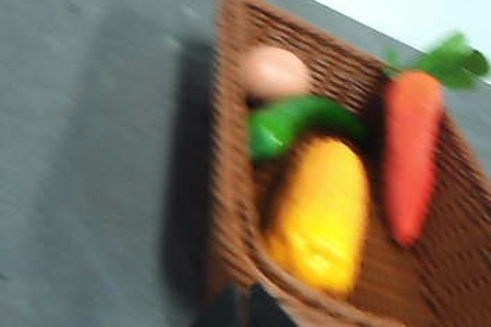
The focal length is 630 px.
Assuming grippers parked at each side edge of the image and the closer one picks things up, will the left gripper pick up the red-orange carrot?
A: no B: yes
A
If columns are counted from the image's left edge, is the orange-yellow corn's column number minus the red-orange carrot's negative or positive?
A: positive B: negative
B
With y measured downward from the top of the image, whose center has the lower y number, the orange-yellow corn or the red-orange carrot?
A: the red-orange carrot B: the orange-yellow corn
A
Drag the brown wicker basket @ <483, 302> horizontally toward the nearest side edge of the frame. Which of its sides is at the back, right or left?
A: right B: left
B
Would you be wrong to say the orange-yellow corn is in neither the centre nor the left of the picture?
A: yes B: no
B
